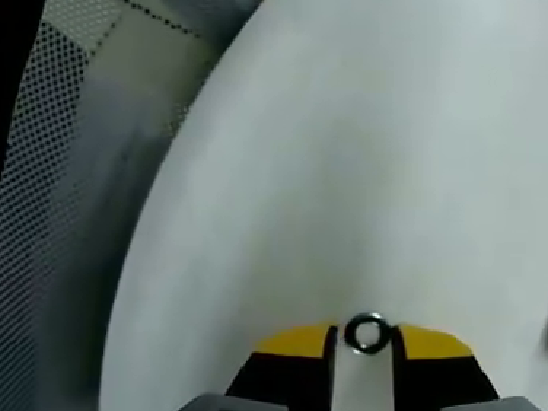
[request] From where the camera is, is the spot at (381, 216) the more distant one compared to the spot at (292, 331)?
[reply] Yes.
[request] Give me the range from the camera to the spot at (408, 190). [millimeters]
[reply] The depth is 124 mm.
[request] I'd like to know the distance between the spot at (232, 191) and the spot at (331, 198). [millimeters]
[reply] 47 mm
[request] Distance, the spot at (292, 331) to the spot at (333, 140) in millimeters?
[reply] My estimate is 84 mm.
[request] How far does the spot at (408, 190) sit from the spot at (289, 61) in millimeters?
[reply] roughly 91 mm
[request] Where along the depth axis is the spot at (289, 61), counting from the camera in millimeters?
[reply] 152 mm from the camera.
